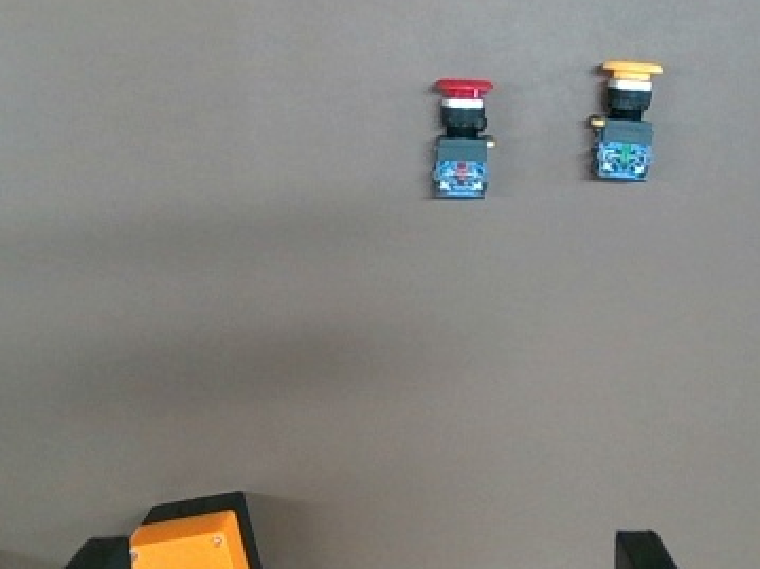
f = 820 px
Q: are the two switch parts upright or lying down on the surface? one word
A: Lying
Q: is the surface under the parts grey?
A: Yes, it's grey.
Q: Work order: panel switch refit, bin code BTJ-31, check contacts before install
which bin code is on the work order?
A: The bin code is BTJ-31.
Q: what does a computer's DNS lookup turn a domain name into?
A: An IP address
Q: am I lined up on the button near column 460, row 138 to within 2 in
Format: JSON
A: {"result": false}
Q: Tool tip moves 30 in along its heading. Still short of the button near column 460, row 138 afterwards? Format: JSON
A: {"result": false}
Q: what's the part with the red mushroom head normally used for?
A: It's a push button, typically pressed to stop a machine in an emergency.
